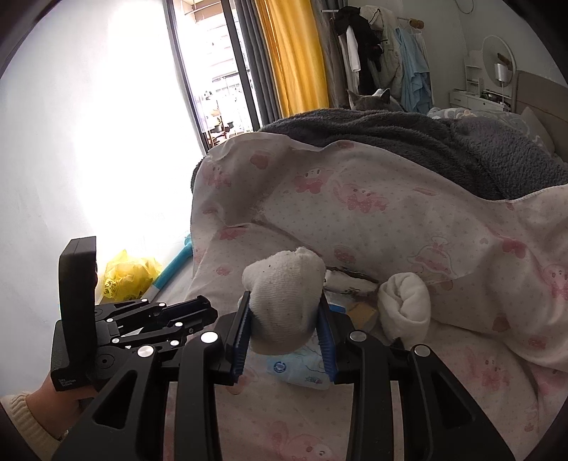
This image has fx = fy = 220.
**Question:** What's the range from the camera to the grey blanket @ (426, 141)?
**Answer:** 0.25 metres

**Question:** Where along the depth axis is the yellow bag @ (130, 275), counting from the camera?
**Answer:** 0.84 metres

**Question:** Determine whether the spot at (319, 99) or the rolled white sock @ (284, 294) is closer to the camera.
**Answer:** the rolled white sock @ (284, 294)

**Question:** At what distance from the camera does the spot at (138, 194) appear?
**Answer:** 1.19 metres

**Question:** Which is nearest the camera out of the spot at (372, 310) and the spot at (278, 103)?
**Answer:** the spot at (372, 310)

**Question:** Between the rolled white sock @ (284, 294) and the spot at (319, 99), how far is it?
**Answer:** 1.92 metres

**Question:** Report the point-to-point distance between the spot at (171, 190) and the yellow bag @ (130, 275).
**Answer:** 0.94 metres

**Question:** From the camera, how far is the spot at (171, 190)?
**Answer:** 1.57 metres

